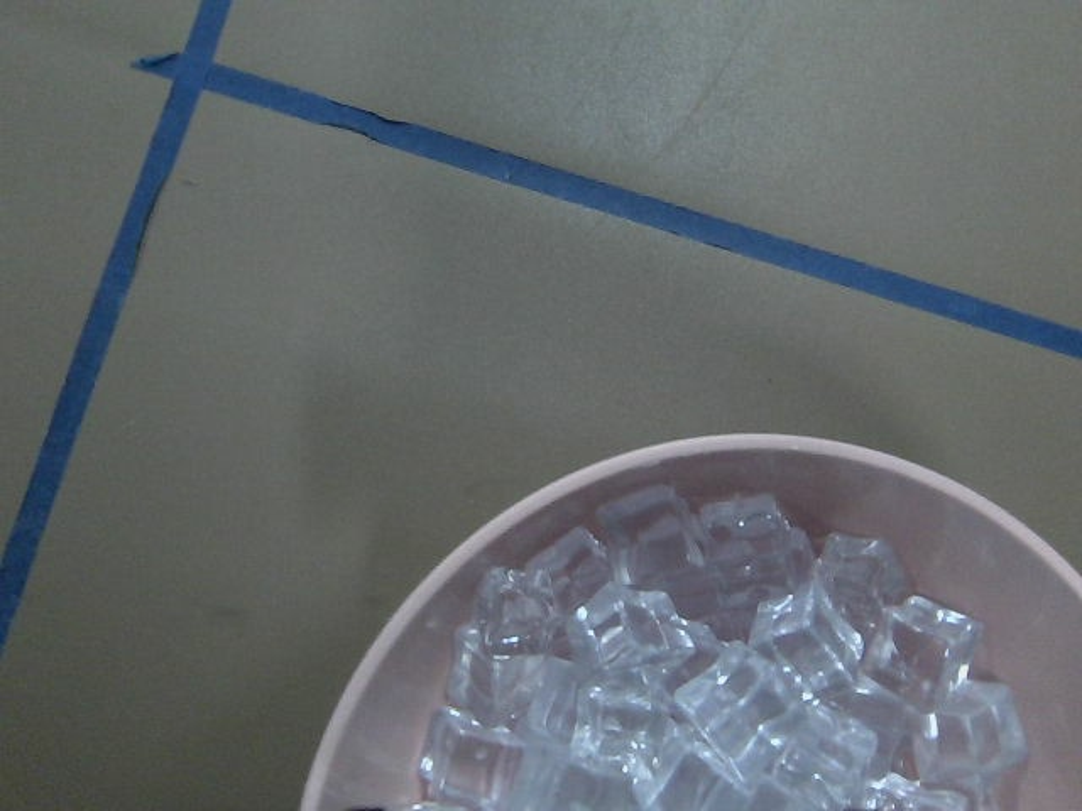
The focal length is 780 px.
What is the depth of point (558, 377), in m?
0.270
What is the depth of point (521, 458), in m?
0.267
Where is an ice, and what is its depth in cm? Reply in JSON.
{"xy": [922, 649], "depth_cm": 21.5}
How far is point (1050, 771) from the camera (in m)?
0.209
